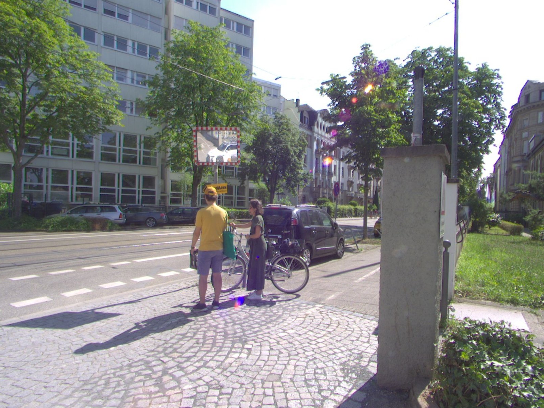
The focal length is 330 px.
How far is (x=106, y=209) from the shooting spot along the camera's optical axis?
863 inches

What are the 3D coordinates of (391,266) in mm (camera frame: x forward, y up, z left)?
(9003, -1639, -3271)

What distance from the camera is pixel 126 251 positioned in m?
11.1

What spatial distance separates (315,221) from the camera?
9527 mm

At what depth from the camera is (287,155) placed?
120 ft

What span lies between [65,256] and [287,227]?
6.22 metres

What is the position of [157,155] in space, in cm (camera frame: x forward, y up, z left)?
(3374, 460, 1142)

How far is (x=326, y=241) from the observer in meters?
9.79

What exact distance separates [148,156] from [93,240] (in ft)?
69.1

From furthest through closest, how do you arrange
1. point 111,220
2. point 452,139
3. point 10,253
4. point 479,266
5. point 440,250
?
point 452,139, point 111,220, point 10,253, point 479,266, point 440,250

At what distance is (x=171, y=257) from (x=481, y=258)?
28.5 feet

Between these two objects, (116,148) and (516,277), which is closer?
(516,277)

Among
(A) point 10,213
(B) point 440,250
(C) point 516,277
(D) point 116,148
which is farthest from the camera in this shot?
(D) point 116,148

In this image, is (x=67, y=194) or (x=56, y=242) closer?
(x=56, y=242)

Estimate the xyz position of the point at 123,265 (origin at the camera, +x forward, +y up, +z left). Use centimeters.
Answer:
(852, -150, 374)

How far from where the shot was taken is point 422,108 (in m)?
2.87

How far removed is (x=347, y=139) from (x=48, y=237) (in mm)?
13620

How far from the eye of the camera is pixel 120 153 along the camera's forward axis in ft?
105

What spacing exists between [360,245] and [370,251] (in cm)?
226

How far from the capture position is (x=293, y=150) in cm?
3766

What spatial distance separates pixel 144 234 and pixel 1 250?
22.5 feet

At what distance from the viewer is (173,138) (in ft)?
105

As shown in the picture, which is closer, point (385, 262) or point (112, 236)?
point (385, 262)
